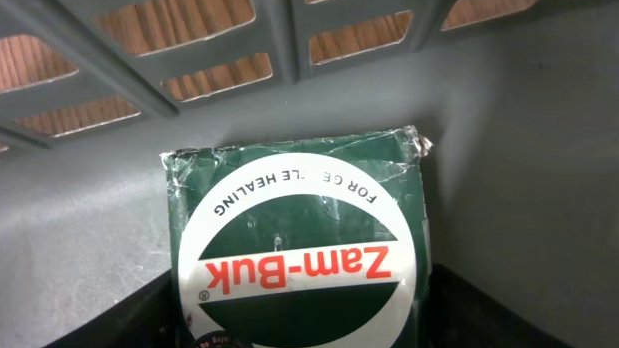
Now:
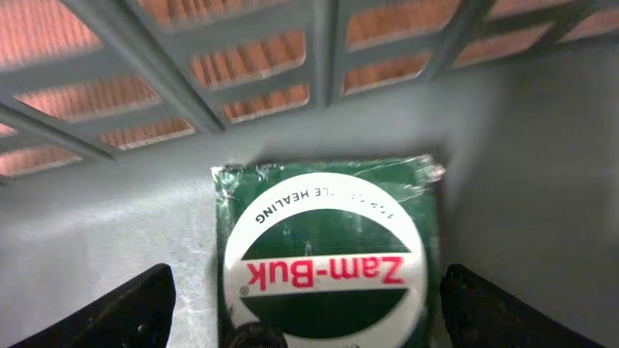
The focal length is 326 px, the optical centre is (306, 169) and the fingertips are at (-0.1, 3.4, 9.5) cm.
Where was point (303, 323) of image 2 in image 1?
[275, 330]
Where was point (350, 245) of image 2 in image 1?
[327, 236]
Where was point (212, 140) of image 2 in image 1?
[166, 124]
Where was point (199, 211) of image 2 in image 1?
[157, 206]
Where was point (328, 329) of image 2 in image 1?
[305, 336]
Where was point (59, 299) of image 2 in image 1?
[0, 312]
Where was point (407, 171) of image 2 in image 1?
[389, 145]
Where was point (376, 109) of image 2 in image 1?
[357, 83]
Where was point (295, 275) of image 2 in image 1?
[264, 274]
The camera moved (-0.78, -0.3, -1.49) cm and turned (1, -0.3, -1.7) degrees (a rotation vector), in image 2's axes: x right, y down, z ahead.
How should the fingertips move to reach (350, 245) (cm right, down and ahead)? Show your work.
Match in image 1: (327, 236)
Lens distortion: small
Without the rotation = (327, 236) rotated by (-1, 0.3, 1.7) degrees = (327, 243)
Shift in x = 327 - 350 = -23 px
Pixels from centre = 327 - 306 = 21 px
Depth = (focal length × move right - pixels from centre × move ahead) / shift = (326 × (-0.78) - 21 × (-1.49)) / (-23) = (-254.28 - (-31.29)) / (-23) = -222.99 / (-23) = 9.7 cm
Right of the camera = (x - centre x) × depth / focal length = (350 - 306) × 9.7 / 326 = 1.3 cm
Down from the camera = (y - centre y) × depth / focal length = (245 - 169) × 9.7 / 326 = 2.3 cm
From the fingertips = (right, down, depth) - fingertips = (1.3, 2.3, 9.7) - (-0.1, 3.4, 9.5) = (1.4, -1.1, 0.2) cm
Between the fingers? maybe
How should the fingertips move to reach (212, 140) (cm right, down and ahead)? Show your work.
Match in image 1: (166, 124)
Lens distortion: small
Without the rotation = (166, 124) rotated by (-1, 0.3, 1.7) degrees = (170, 126)
Shift in x = 170 - 212 = -42 px
Pixels from centre = 170 - 306 = -136 px
Depth = (focal length × move right - pixels from centre × move ahead) / shift = (326 × (-0.78) - (-136) × (-1.49)) / (-42) = (-254.28 - 202.64) / (-42) = -456.92 / (-42) = 10.9 cm
Right of the camera = (x - centre x) × depth / focal length = (212 - 306) × 10.9 / 326 = -3.1 cm
Down from the camera = (y - centre y) × depth / focal length = (140 - 169) × 10.9 / 326 = -1.0 cm
From the fingertips = (right, down, depth) - fingertips = (-3.1, -1.0, 10.9) - (-0.1, 3.4, 9.5) = (-3.0, -4.4, 1.4) cm
Between the fingers? no
